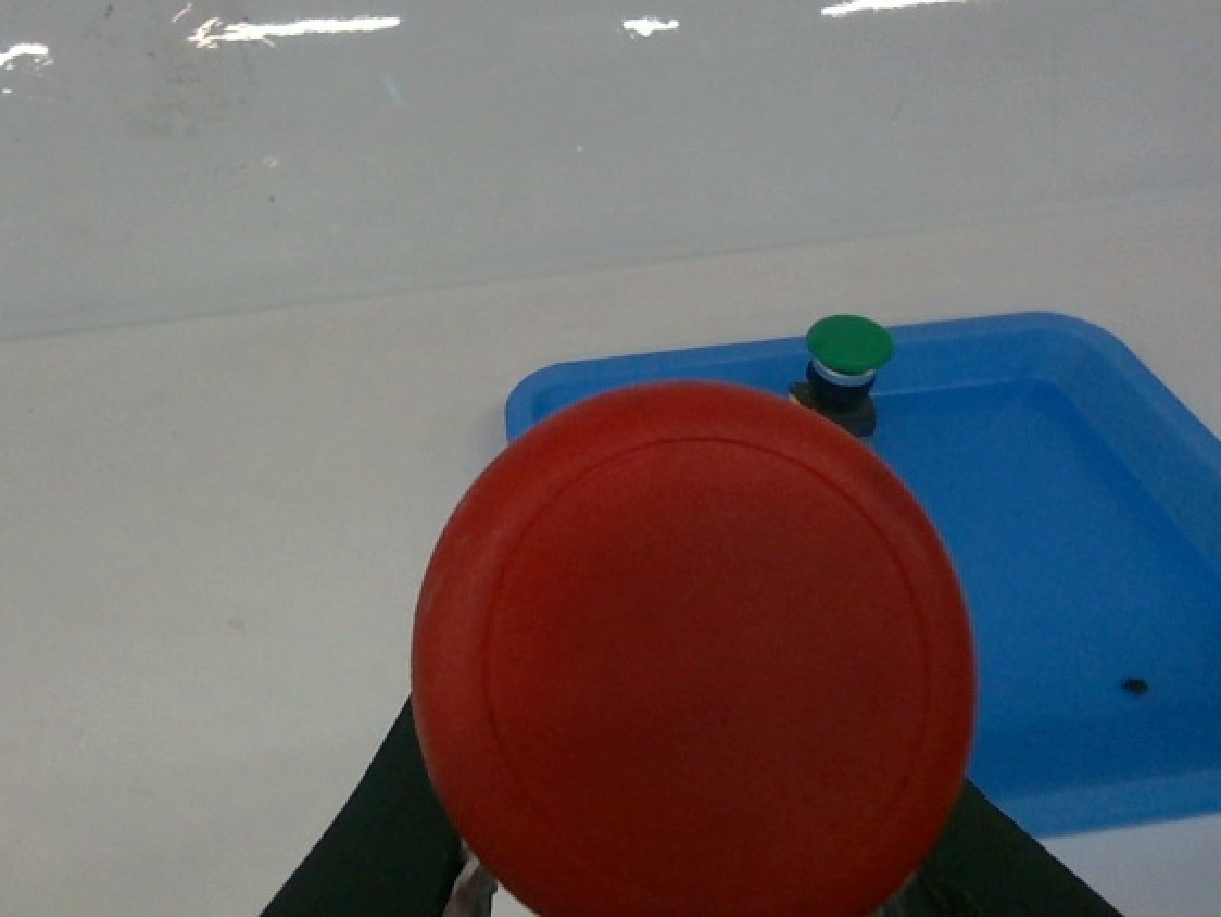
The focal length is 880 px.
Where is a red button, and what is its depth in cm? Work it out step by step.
Pixel: (698, 652)
Edges: (413, 649), (974, 649)
Span in the image = 974 − 413 = 561 px
Actual span ≈ 4.0 cm
Distance = focal length × actual span ÷ span in the image = 880 × 4.0 ÷ 561 = 6.3 cm
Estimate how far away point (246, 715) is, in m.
0.362
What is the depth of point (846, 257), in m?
0.595
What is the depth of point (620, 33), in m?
0.548
